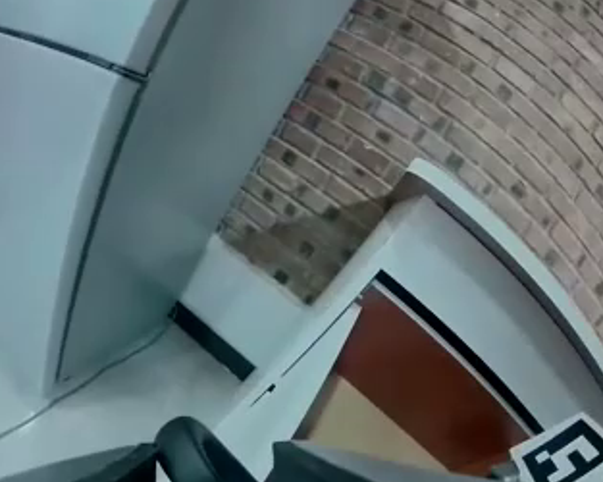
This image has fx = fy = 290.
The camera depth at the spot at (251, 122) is 625 millimetres.
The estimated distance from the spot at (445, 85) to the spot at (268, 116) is 462 millimetres.
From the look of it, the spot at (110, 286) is 476 millimetres from the camera.
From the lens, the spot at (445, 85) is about 737 millimetres away.
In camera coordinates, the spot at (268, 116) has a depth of 689 millimetres.
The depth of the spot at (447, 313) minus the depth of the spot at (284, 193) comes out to -581 millimetres.
